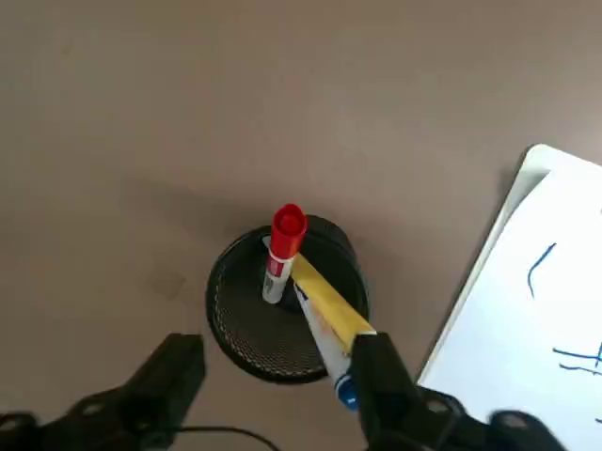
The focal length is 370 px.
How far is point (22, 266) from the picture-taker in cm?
31.3

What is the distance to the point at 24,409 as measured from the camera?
0.332 metres

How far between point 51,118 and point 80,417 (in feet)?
0.940

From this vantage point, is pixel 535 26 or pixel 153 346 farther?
pixel 153 346

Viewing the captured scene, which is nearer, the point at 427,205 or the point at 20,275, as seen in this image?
the point at 427,205

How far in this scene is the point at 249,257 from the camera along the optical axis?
213 millimetres

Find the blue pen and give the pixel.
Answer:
[345, 390]

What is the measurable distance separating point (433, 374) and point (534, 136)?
194 millimetres

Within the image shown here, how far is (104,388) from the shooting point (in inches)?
12.66

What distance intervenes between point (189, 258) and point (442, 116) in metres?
0.223

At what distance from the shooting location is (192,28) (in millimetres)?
271

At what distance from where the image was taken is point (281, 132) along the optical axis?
275mm

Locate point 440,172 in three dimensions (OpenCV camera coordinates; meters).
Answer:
(0.101, -0.042, 0.268)

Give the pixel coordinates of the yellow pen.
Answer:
(331, 305)

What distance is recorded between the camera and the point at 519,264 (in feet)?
0.881

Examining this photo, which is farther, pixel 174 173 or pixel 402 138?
pixel 174 173

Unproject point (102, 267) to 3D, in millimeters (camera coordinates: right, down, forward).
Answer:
(-170, 32, 305)

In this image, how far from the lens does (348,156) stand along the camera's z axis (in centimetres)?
27.3

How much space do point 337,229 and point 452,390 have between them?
0.525 feet

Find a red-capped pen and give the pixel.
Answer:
[286, 246]

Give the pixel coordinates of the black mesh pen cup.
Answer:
[281,302]
